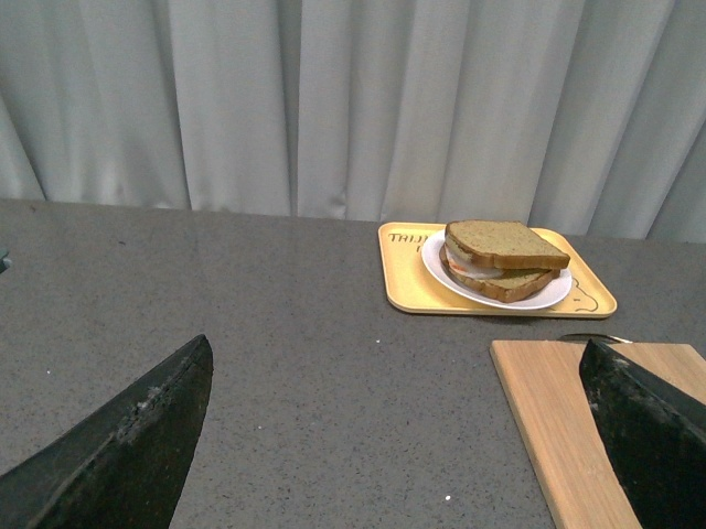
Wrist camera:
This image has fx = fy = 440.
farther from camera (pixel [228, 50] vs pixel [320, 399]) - Pixel [228, 50]
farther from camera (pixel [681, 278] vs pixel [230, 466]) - Pixel [681, 278]
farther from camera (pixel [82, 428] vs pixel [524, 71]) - Pixel [524, 71]
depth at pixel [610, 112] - 656 mm
